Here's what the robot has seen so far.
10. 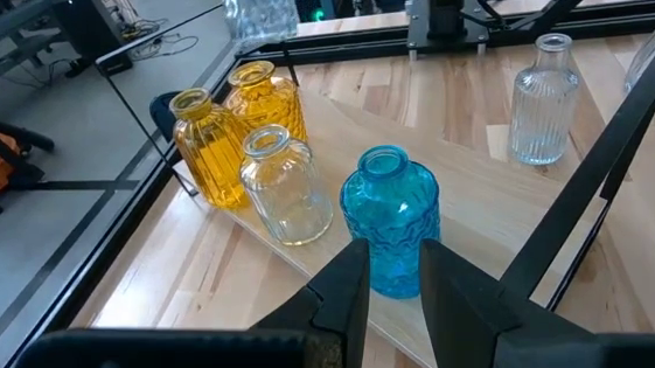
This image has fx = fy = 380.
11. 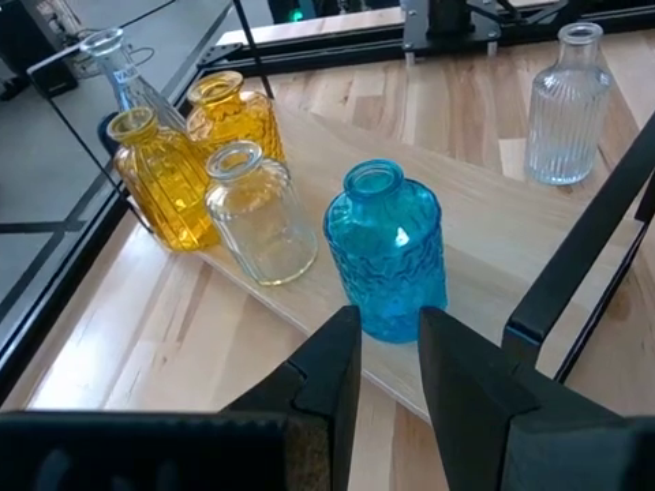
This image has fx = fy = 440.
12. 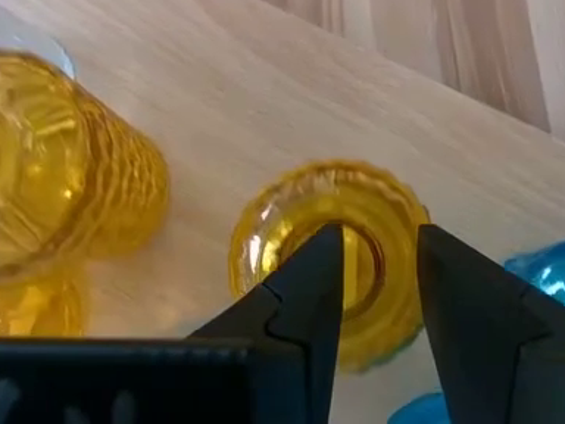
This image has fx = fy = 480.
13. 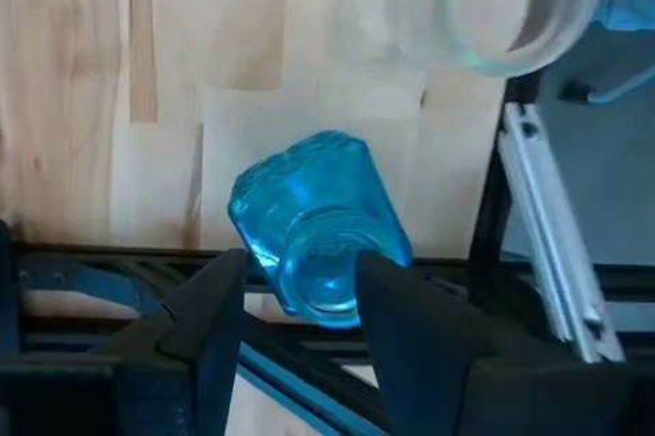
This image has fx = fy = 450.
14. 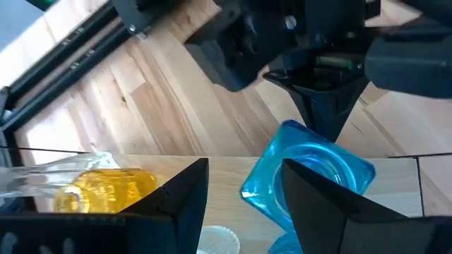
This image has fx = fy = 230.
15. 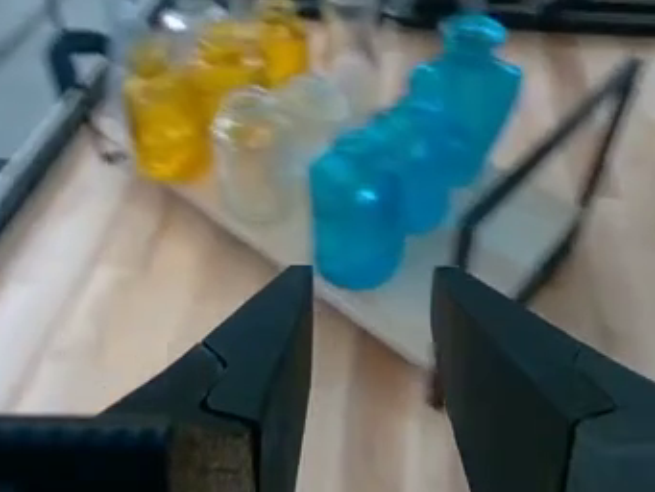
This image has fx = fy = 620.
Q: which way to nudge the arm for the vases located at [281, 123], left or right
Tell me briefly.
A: Left, no doubt.
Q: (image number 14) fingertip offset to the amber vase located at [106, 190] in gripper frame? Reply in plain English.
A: 4.7 in left, 2.7 in down and 3.1 in forward in the hand's frame.
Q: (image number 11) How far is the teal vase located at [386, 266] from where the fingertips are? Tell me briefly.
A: About 4.5 in.
